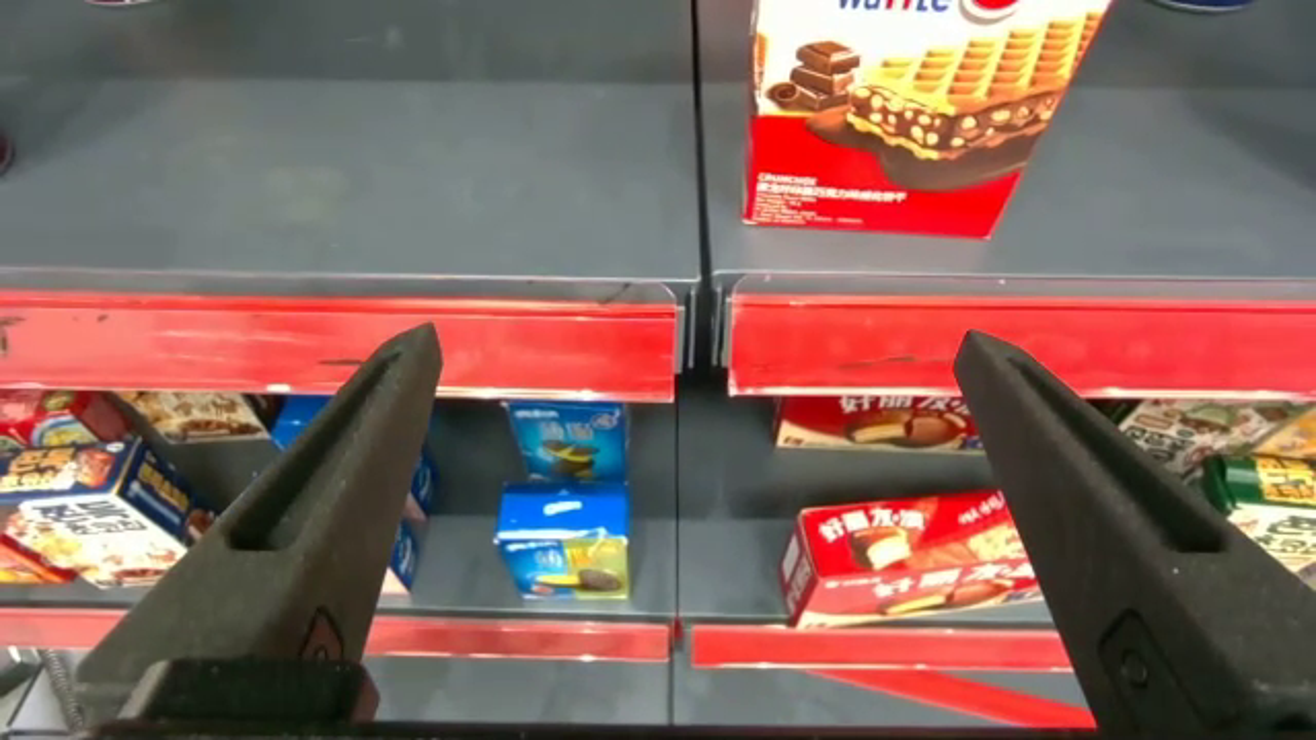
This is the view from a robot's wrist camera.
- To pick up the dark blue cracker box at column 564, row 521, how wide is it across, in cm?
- Approx. 9.8 cm
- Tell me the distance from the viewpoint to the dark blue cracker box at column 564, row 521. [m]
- Approx. 0.497 m
